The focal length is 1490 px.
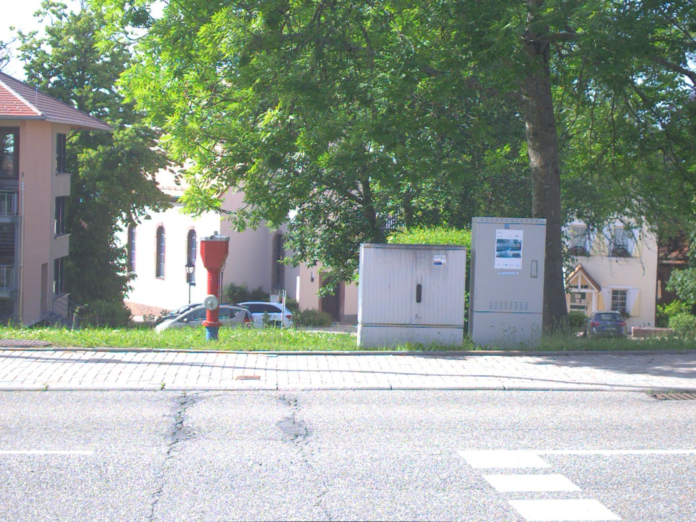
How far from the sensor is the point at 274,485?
8787mm

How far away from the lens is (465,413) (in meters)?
11.9

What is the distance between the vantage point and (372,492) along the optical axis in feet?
28.3

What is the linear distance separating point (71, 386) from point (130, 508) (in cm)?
536

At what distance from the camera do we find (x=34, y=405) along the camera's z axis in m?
12.1

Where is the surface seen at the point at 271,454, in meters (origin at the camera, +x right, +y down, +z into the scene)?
(-0.51, 1.27, 9.86)

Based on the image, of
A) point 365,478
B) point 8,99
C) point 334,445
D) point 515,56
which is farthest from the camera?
point 8,99

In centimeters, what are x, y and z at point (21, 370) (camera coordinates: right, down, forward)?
(-311, 103, 1417)

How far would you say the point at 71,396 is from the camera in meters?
12.8

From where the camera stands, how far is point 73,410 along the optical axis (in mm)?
11808

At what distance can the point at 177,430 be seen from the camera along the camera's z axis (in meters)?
10.9

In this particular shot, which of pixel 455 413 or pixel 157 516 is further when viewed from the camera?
pixel 455 413

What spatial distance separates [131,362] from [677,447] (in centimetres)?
618

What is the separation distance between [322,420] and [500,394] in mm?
2403

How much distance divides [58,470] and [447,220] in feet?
63.7

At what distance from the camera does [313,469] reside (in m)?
9.35

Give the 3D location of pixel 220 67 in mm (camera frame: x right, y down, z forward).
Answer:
(-1480, -2240, 17312)

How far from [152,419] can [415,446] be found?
7.17 feet

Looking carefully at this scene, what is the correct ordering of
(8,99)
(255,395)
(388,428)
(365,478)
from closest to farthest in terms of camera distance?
(365,478)
(388,428)
(255,395)
(8,99)

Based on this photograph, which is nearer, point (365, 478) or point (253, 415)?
point (365, 478)

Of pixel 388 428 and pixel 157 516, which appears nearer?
pixel 157 516

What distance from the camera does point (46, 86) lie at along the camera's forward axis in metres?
73.9

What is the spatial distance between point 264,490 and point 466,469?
1.43 meters
